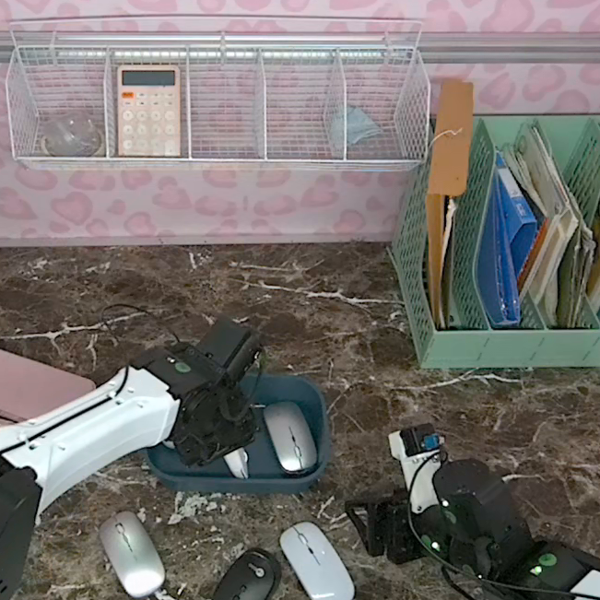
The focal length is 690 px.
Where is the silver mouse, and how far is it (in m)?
(134, 556), 0.860 m
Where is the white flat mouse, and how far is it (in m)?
(313, 557), 0.853 m
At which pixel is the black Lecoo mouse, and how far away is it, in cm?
(242, 590), 82.8 cm
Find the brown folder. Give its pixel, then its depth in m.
(450, 176), 0.835 m
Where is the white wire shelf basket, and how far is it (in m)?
(128, 92), 0.960 m
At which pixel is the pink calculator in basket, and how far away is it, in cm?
(149, 111), 96.1 cm
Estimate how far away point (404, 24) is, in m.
0.976
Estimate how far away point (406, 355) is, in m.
1.075
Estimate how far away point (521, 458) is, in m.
0.963
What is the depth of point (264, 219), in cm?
124.1
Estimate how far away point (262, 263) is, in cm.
120.0
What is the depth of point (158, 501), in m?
0.925
